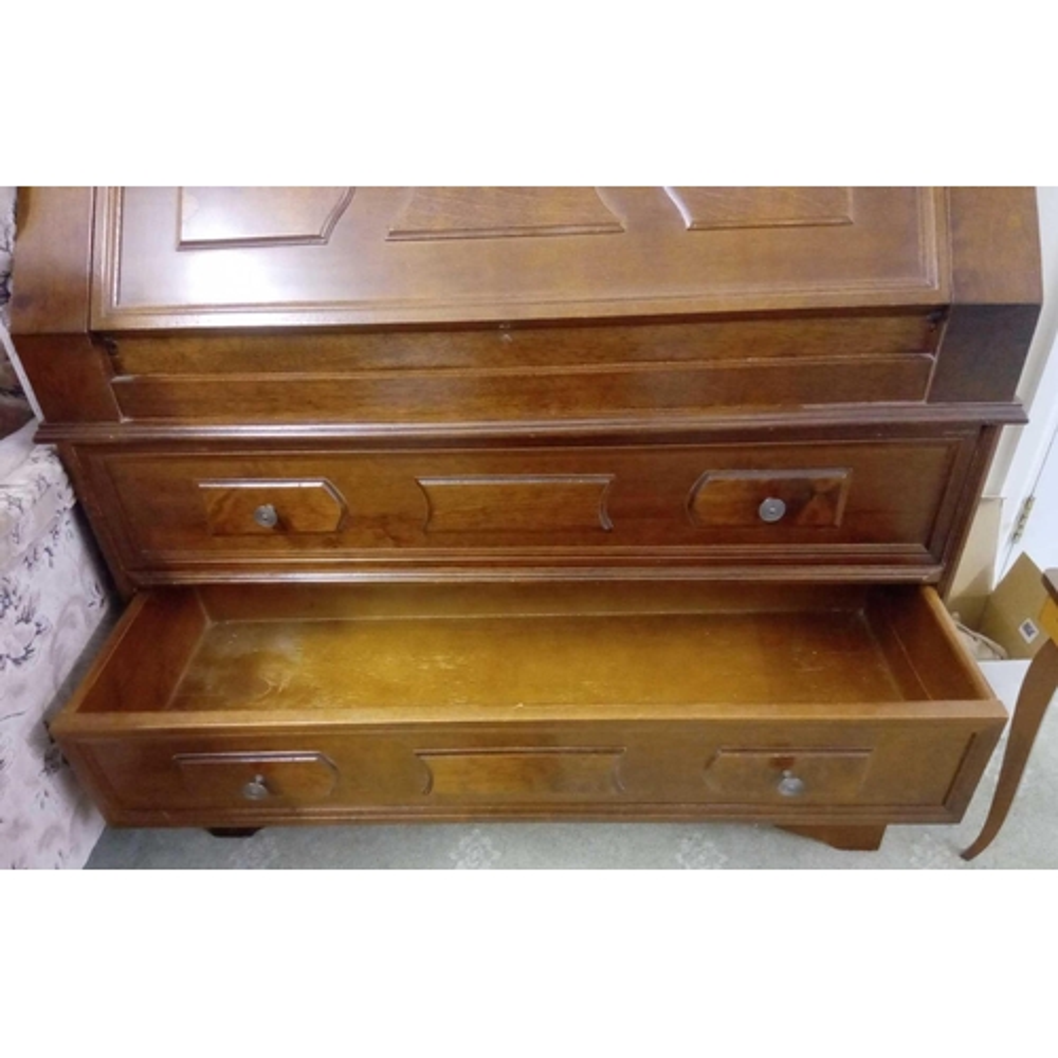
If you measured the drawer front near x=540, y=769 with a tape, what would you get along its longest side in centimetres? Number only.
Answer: 82.2
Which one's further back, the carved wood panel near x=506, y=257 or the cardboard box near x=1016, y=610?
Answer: cardboard box
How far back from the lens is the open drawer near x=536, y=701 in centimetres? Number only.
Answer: 103.2
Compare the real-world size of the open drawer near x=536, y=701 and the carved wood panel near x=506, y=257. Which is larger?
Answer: open drawer
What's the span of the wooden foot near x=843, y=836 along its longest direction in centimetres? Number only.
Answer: 10.5
